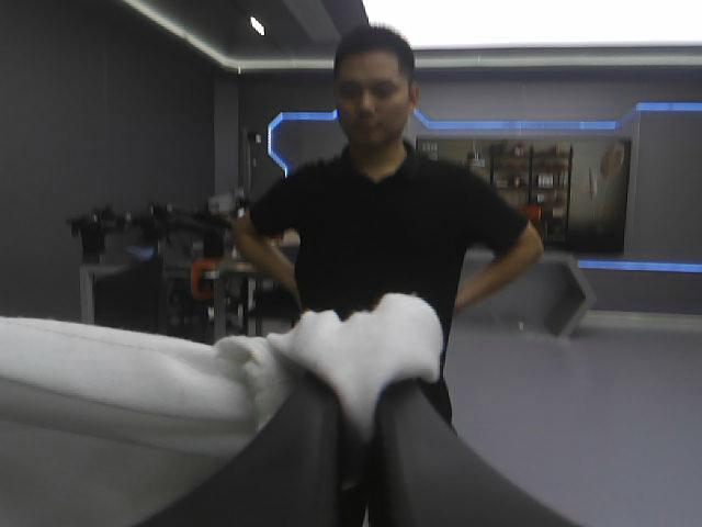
Checking the spot at [42, 127] against the spot at [197, 38], the farther from the camera turns out to be the spot at [197, 38].
When the spot at [692, 60] and the spot at [699, 439] are compared by camera distance, the farther is the spot at [692, 60].
The additional distance from the camera to the spot at [199, 46], beyond the spot at [373, 179], is 2.49 meters.
Relative to the camera, the spot at [267, 51] sits at a depth of 3.71 meters.
A straight line from the spot at [267, 51] to the spot at [373, 179] would be 3.00 meters long.
The distance from the spot at [199, 46] to the spot at [699, 439] is 3.31 meters.
As the crow flies, the spot at [692, 60] to the spot at [197, 38] is 2.91 meters.
